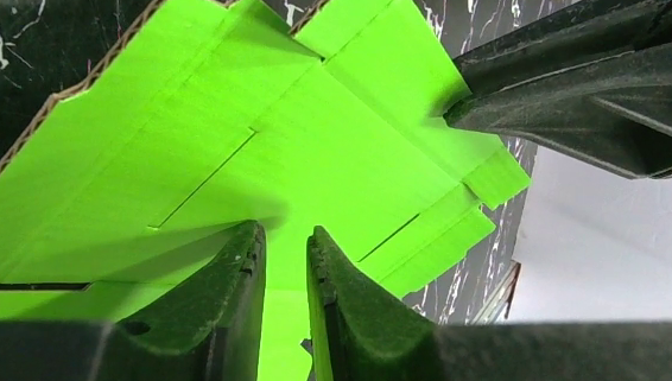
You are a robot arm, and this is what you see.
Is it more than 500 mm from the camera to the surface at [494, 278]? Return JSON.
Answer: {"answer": true}
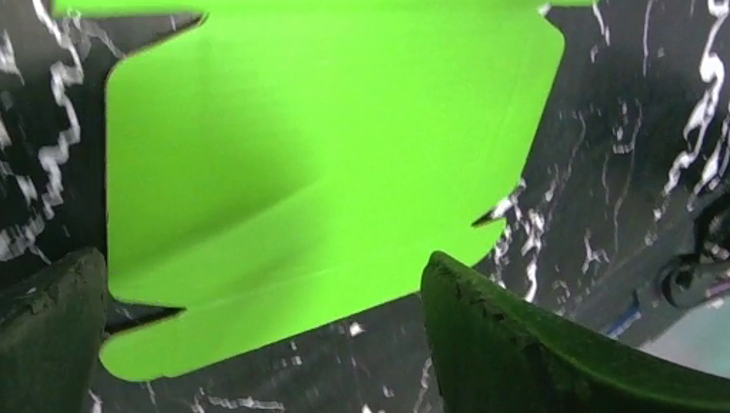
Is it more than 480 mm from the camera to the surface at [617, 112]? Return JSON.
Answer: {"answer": false}
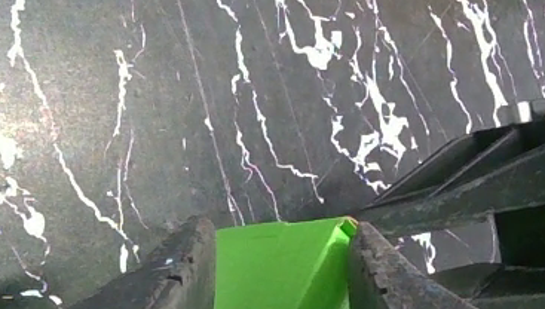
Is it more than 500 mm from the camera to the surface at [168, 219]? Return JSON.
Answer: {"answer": false}
